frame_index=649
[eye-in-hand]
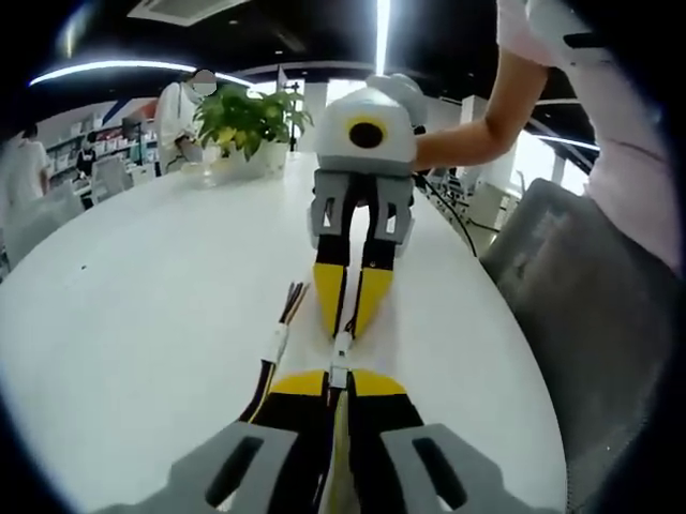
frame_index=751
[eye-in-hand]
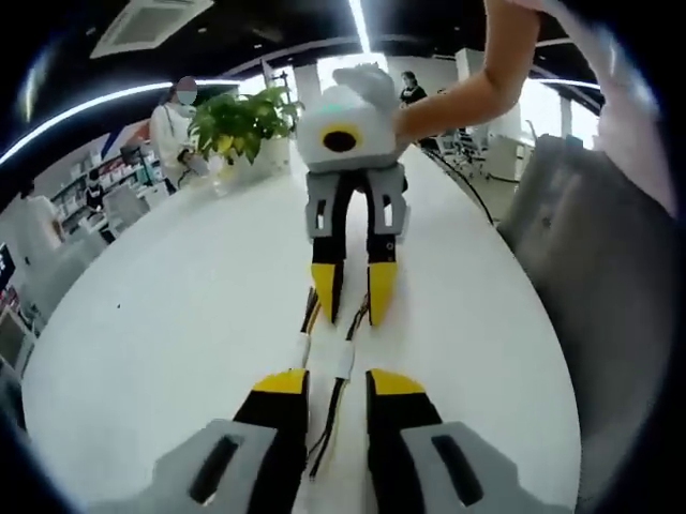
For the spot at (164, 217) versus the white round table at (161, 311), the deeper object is the spot at (164, 217).
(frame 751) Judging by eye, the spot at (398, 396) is 8 centimetres from the camera.
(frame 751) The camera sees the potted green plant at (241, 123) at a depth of 49 centimetres.
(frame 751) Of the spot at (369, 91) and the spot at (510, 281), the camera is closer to the spot at (369, 91).
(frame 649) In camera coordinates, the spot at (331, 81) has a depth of 400 centimetres.
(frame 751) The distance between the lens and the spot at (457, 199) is 37 centimetres.
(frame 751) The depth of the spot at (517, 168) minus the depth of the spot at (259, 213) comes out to 217 centimetres.
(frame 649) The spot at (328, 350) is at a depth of 16 centimetres.
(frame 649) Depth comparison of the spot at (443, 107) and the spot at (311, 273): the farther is the spot at (443, 107).
